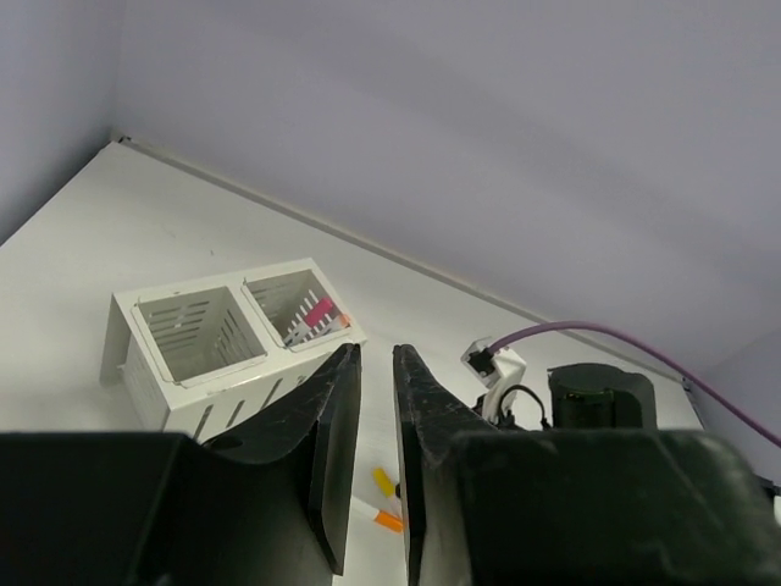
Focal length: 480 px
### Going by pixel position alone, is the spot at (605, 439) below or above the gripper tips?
The spot at (605, 439) appears below the gripper tips in the 2D image.

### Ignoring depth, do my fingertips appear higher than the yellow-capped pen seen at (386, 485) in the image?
Yes.

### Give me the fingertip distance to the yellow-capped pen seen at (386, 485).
39.4 cm in a straight line.

